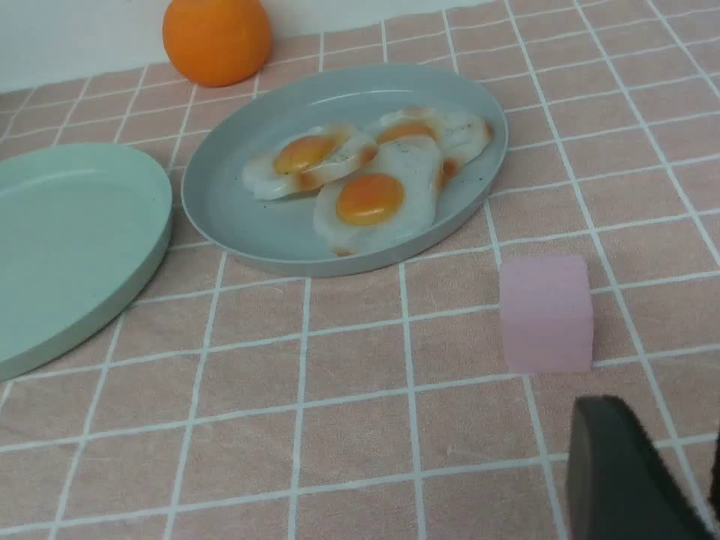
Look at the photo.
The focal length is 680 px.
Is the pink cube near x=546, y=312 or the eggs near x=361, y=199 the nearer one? Looking at the pink cube near x=546, y=312 and the eggs near x=361, y=199, what sits nearer the lens is the pink cube.
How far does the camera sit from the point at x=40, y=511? Measured from the camera, the point at x=40, y=511 is 311 millimetres away.
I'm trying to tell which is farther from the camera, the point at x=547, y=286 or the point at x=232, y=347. From the camera's viewpoint, the farther of the point at x=547, y=286 and the point at x=232, y=347 is the point at x=232, y=347.
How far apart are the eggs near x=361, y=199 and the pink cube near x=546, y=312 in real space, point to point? As the crow flies, the eggs near x=361, y=199 to the pink cube near x=546, y=312 is 153 millimetres.
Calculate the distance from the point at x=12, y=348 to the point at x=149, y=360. The point at x=12, y=348 and the point at x=149, y=360 sit about 86 millimetres from each other.
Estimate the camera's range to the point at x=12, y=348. The point at x=12, y=348 lies at roughly 391 millimetres from the camera.
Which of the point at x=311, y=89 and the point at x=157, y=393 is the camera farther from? Checking the point at x=311, y=89 against the point at x=157, y=393, the farther from the camera turns out to be the point at x=311, y=89.
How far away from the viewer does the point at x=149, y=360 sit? Looking through the camera, the point at x=149, y=360 is about 367 millimetres away.
